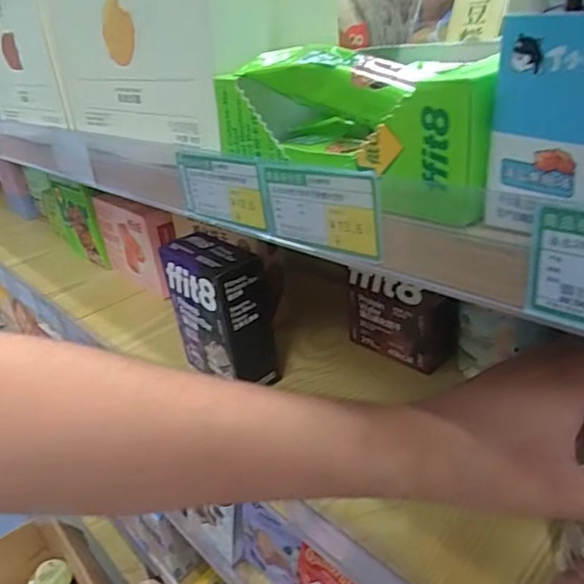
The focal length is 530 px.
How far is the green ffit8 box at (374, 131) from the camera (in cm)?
25.4
